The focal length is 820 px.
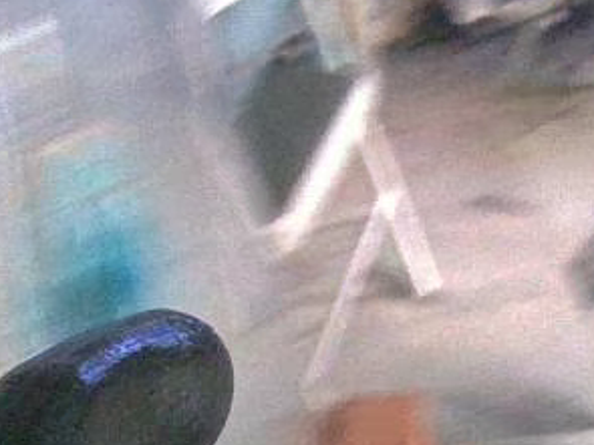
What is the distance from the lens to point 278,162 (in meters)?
0.901

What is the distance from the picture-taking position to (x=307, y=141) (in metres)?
0.932

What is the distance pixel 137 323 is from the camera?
0.095m

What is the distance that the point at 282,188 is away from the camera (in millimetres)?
864

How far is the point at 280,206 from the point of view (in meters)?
0.842

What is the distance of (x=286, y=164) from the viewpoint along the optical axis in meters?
0.900

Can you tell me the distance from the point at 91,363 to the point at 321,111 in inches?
36.19

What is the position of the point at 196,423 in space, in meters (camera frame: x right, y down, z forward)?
(-0.012, 0.024, 0.098)

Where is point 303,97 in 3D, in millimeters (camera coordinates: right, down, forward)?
(9, -149, 1017)

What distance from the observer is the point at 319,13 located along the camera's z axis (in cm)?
107.6

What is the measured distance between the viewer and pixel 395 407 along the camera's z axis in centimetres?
85.5

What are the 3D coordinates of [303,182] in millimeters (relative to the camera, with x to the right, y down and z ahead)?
(7, -41, 873)

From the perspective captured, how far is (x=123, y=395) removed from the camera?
8.0 cm
